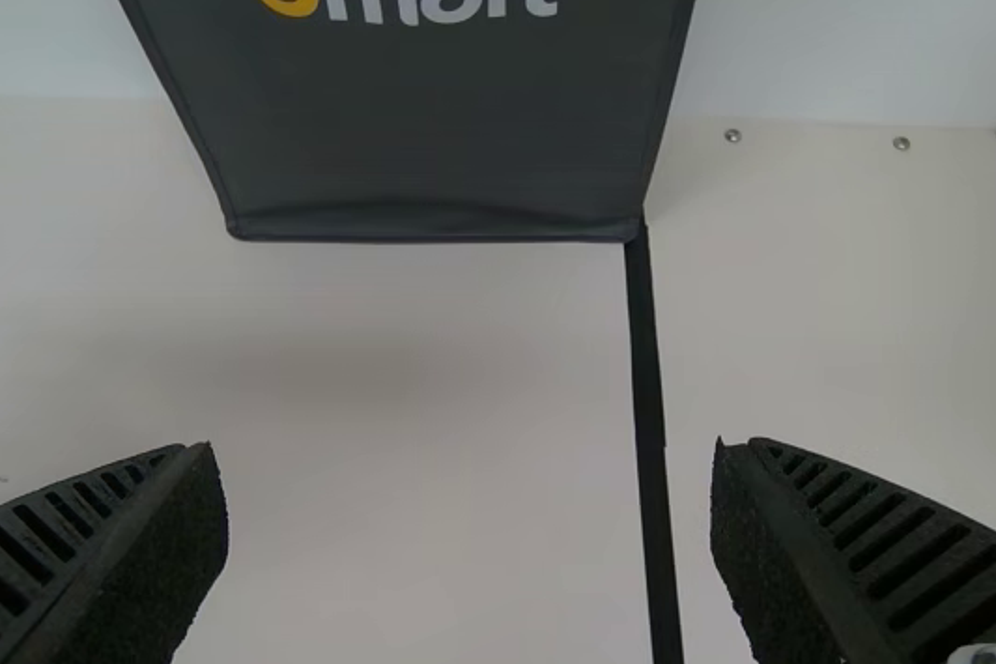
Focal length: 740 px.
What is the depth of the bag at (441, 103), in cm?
43.3
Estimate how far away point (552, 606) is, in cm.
42.5
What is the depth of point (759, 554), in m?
0.095
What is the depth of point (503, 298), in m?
0.514
